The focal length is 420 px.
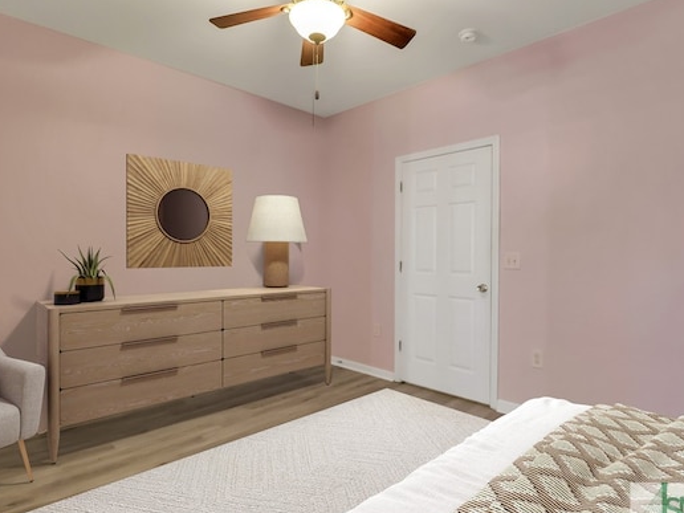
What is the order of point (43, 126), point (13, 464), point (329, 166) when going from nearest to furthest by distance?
1. point (13, 464)
2. point (43, 126)
3. point (329, 166)

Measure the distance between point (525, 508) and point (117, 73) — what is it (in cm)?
335

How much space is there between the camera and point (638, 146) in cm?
243

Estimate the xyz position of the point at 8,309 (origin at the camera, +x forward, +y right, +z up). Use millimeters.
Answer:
(2539, -1993, -318)

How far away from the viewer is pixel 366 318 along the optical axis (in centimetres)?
398

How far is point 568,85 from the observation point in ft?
8.91

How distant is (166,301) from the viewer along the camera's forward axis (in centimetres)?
267

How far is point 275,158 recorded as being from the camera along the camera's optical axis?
12.8 ft

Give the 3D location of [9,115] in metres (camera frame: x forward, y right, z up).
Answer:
(2.54, -1.98, 0.84)

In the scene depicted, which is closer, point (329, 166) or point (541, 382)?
point (541, 382)

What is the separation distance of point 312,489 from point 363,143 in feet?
9.65

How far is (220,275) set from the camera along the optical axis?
3516 mm

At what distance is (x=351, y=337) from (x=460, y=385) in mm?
1170

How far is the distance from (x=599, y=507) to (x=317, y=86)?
3414 millimetres

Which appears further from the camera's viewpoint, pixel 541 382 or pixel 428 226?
pixel 428 226

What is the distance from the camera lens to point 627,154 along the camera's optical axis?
247 cm

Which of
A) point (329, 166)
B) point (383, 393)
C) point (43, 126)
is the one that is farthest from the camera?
point (329, 166)

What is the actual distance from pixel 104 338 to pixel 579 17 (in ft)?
11.1

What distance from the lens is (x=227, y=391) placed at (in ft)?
11.1

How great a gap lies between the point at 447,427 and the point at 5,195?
9.99ft

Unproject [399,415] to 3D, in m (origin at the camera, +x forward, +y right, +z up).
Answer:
(2.91, 0.40, -1.09)

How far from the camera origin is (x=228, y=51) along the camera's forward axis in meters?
2.93

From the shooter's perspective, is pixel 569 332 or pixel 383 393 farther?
pixel 383 393
